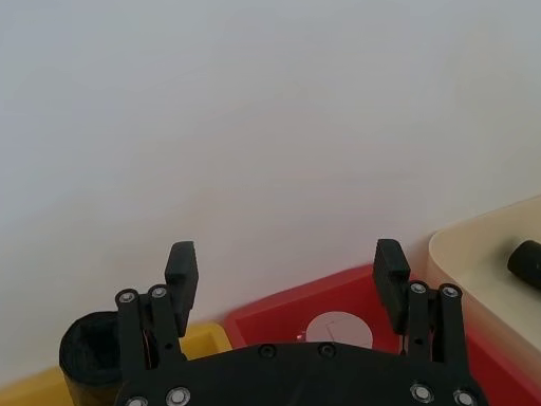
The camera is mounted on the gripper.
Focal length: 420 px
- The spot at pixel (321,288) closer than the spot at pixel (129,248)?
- no
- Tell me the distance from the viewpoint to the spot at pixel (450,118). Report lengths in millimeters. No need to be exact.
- 380 millimeters
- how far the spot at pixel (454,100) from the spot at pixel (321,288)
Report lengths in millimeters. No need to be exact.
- 205 millimeters
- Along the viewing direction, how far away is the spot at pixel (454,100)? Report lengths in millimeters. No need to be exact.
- 372 millimeters
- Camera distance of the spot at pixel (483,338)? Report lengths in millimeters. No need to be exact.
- 320 millimeters
